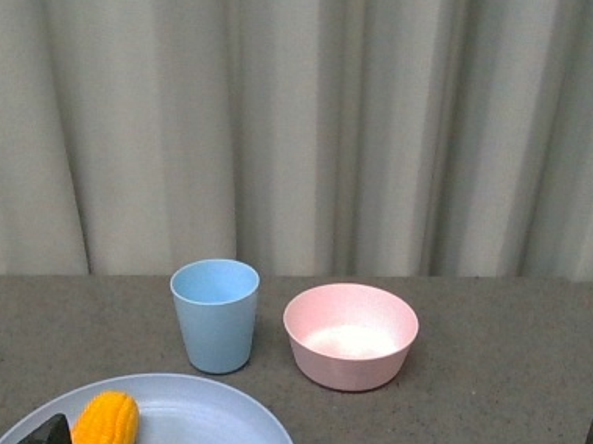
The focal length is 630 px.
Query: check: width of the pink bowl @ (352,330) < 3 inches? True or false?
Result: False
Query: Which sits further from the lens, the pink bowl @ (352,330) or the light blue cup @ (204,310)? Answer in a sentence.
Result: Between the light blue cup @ (204,310) and the pink bowl @ (352,330), the greater distance from the camera belongs to the pink bowl.
Query: how far between the pink bowl @ (352,330) and the light blue cup @ (204,310)
Answer in a sentence.
Result: The real-world distance between the pink bowl @ (352,330) and the light blue cup @ (204,310) is approximately 6 inches.
